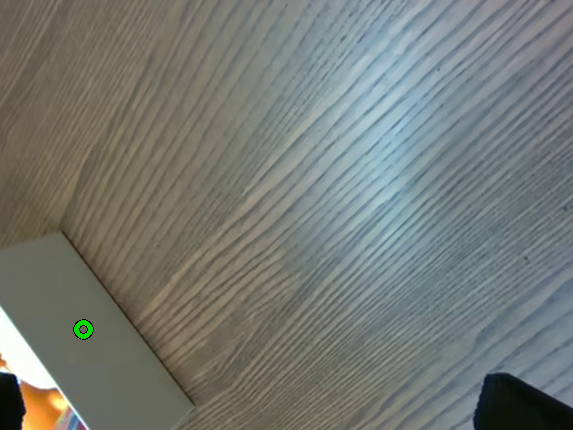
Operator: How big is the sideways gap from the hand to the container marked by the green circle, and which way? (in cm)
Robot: 12.4 cm left, approximately.
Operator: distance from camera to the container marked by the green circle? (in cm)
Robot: Depth: 36.7 cm.
